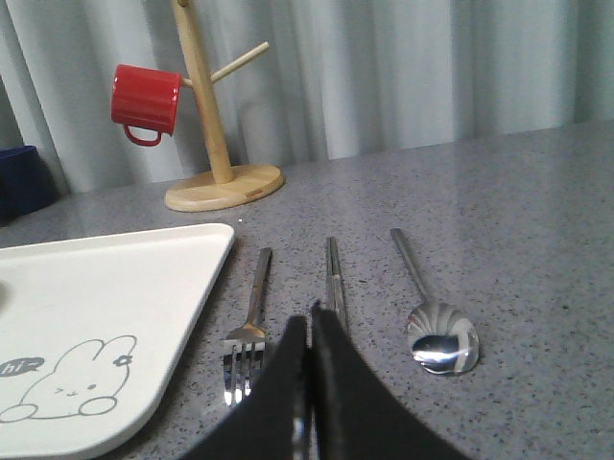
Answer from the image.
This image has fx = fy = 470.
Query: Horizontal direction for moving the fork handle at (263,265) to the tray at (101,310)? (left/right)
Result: Left.
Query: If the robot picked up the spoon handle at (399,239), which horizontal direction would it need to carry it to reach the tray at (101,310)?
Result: Left.
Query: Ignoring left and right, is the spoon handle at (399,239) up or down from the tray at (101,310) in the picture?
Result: Up.
